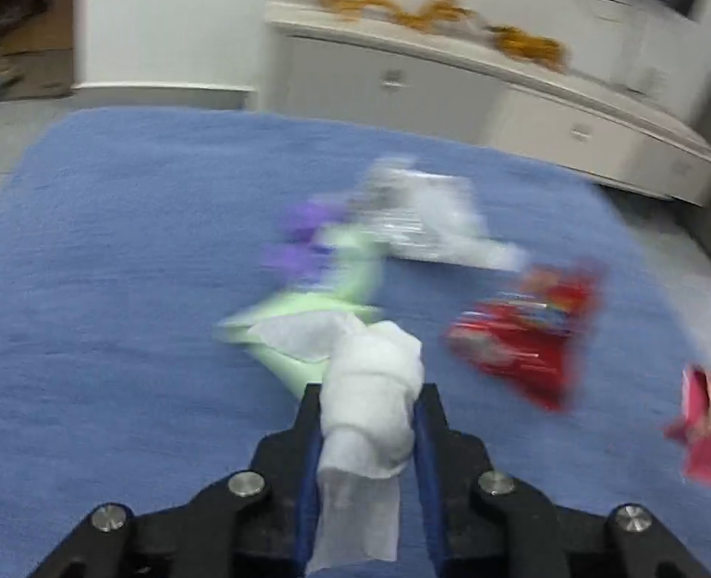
Q: How far are the blue rug at [82, 296] and the crumpled white tissue at [371, 408] from each other in inches?
A: About 8.4 in.
Q: How far from the camera would you say the surface at [291, 533] is in inches?
A: About 2.7 in.
Q: Work out how far the silvery wrapper at [416, 214] is from the camera's viewpoint. I need it in inches.
A: About 12.3 in.
Q: Could you estimate how far the crumpled white tissue at [371, 408] is from the camera in inches?
A: About 4.7 in.
